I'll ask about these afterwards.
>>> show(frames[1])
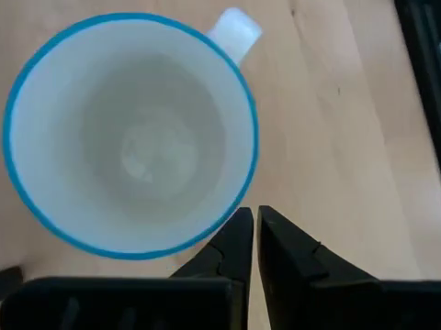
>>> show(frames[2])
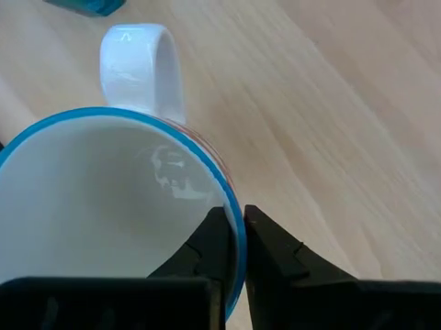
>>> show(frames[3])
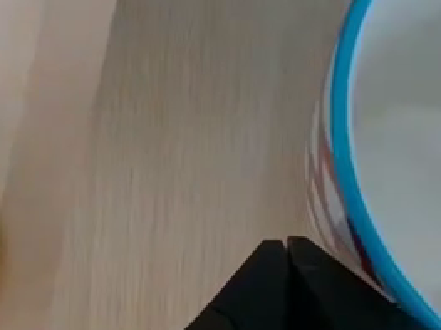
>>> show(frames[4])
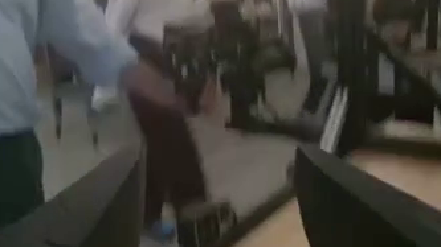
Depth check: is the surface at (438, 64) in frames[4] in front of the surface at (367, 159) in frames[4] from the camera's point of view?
No
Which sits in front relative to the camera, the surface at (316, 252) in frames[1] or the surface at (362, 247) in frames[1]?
The surface at (316, 252) in frames[1]
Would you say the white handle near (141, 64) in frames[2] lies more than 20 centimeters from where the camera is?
No
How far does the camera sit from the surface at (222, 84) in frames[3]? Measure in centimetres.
18.9 centimeters
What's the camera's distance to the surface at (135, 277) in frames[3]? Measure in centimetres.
17.8 centimeters
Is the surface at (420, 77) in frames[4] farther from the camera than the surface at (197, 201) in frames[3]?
Yes
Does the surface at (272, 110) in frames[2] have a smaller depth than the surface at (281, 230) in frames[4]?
Yes
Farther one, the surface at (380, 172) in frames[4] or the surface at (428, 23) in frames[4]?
The surface at (428, 23) in frames[4]
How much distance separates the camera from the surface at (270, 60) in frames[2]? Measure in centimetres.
33.6 centimeters
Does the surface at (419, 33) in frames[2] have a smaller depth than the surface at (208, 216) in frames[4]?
Yes
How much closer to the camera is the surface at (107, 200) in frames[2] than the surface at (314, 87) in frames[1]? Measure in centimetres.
10.4 centimeters
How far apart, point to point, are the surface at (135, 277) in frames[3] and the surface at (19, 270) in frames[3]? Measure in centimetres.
17.1 centimeters
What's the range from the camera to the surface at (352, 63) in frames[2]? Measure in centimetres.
31.8 centimeters
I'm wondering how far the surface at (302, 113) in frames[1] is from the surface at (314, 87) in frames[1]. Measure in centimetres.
2.4 centimeters
